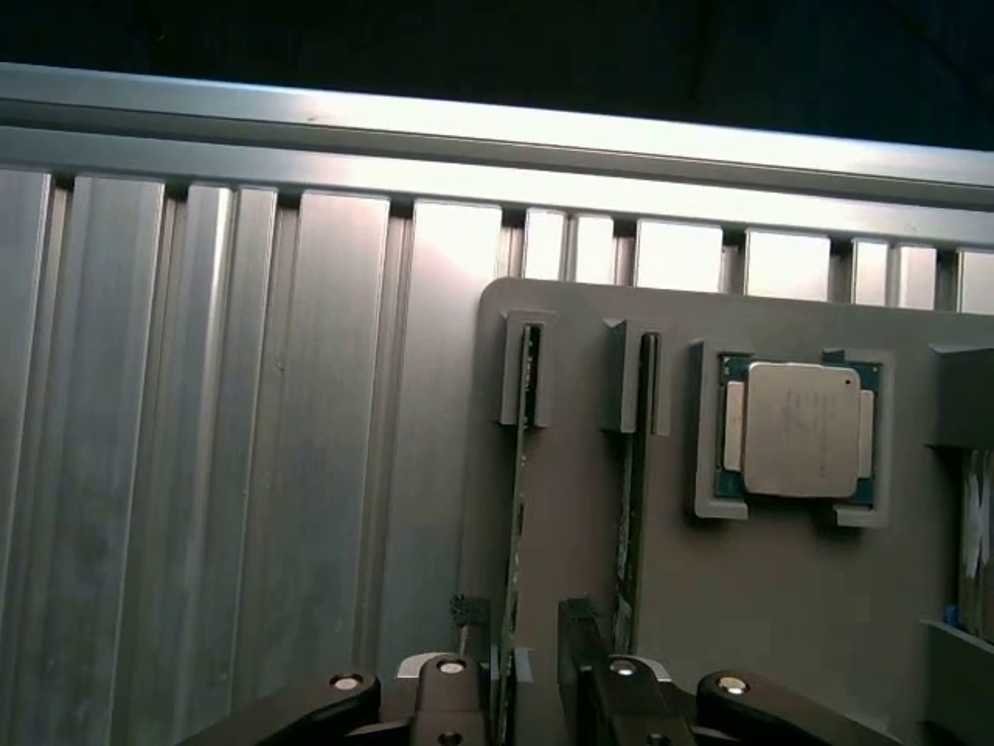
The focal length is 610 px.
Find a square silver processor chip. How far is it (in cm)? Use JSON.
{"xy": [802, 407], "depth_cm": 19.5}
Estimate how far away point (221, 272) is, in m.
0.21
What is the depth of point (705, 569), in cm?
20.5
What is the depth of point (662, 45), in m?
1.10
